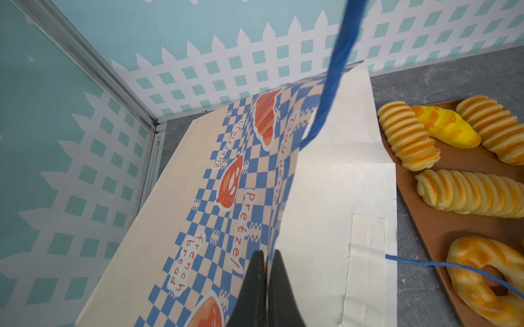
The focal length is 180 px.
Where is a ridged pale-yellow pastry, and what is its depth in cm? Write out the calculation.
Pixel: (412, 144)
Edges: (385, 104), (428, 167)
Apparent span = sqrt((428 - 385)**2 + (167 - 104)**2) = 76 px
Real span ~ 14.4 cm
Depth = focal length * real span / apparent span = 180 * 14.4 / 76 = 34.1 cm
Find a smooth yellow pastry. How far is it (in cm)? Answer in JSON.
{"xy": [446, 126], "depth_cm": 35.9}
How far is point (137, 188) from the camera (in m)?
0.479
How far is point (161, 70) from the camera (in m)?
0.446
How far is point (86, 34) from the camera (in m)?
0.367
